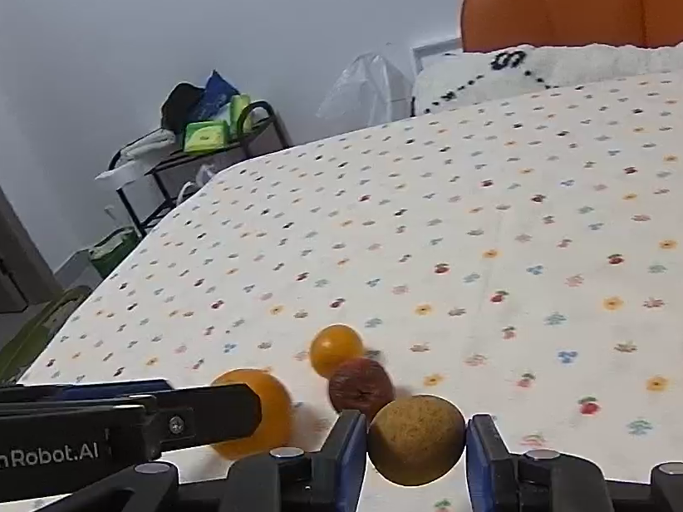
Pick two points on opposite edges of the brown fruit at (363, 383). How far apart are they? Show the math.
True size: about 2.4 cm
Endpoints: (336, 410), (382, 366)
Apparent size = sqrt((382 - 336)^2 + (410 - 366)^2) = 64 px
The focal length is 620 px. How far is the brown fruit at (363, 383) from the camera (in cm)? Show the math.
Distance = focal length * true size / apparent size = 620 * 2.4 / 64 = 23.2 cm
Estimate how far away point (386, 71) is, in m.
1.564
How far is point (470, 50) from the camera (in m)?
0.807
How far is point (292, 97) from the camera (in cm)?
188.1
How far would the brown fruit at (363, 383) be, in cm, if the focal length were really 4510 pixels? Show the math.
Distance = focal length * true size / apparent size = 4510 * 2.4 / 64 = 169.1 cm
